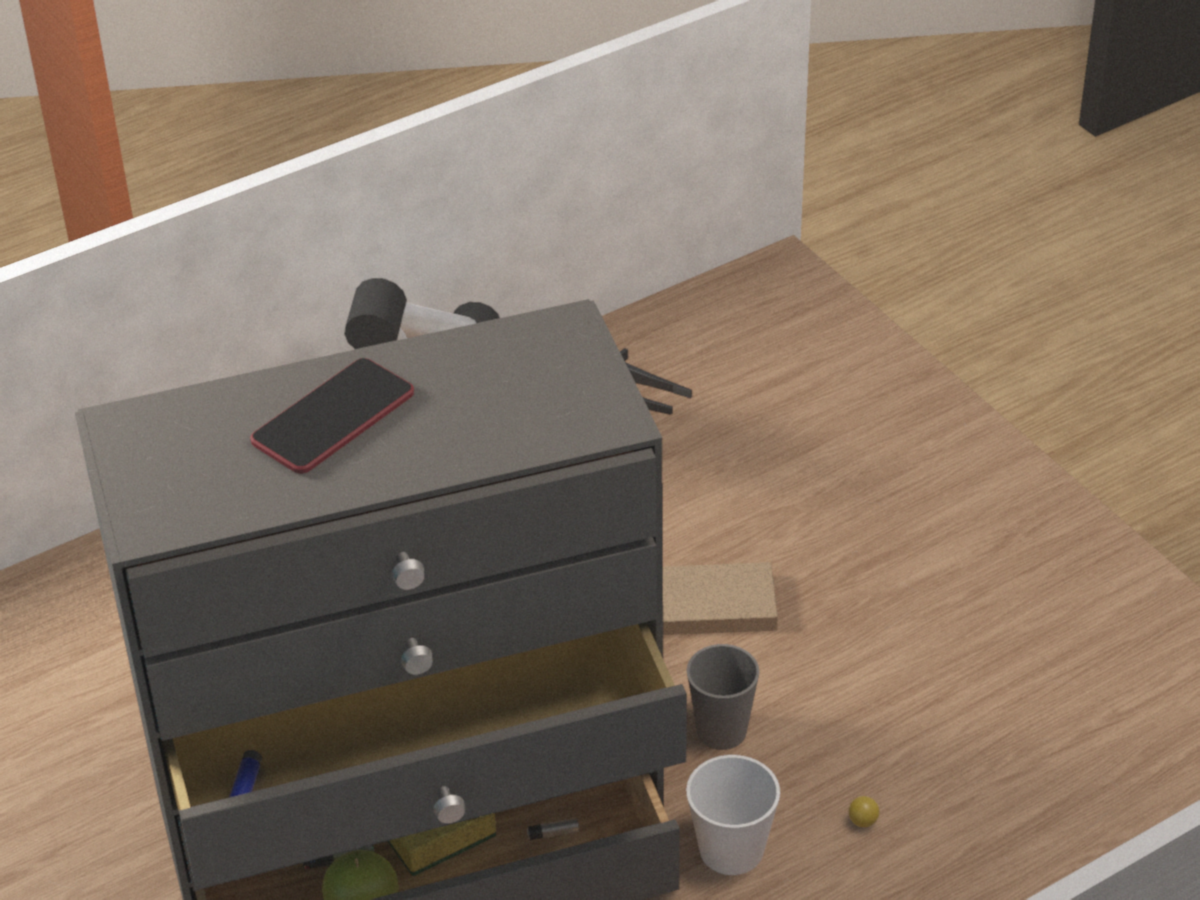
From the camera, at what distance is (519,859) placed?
97.34 inches

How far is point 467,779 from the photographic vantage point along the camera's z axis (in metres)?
2.207

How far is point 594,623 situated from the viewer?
2251 millimetres

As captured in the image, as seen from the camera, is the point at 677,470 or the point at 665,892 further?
the point at 677,470

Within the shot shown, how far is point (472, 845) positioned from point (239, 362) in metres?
0.654

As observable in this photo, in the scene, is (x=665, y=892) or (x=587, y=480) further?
(x=665, y=892)

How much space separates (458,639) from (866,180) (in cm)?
272.1

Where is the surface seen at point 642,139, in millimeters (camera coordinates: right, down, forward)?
(50, -367, 2964)

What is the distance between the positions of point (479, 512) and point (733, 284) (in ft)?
3.583

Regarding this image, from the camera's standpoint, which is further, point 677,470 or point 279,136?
point 279,136

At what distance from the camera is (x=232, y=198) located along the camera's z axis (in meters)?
2.674

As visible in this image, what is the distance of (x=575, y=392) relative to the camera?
218.7cm

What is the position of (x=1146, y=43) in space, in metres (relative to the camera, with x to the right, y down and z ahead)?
(1.038, -0.772, 4.769)

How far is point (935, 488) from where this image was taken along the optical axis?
9.395 feet

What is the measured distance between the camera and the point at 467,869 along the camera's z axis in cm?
246.5

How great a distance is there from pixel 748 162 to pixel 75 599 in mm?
976

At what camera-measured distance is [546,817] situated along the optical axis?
2510 millimetres
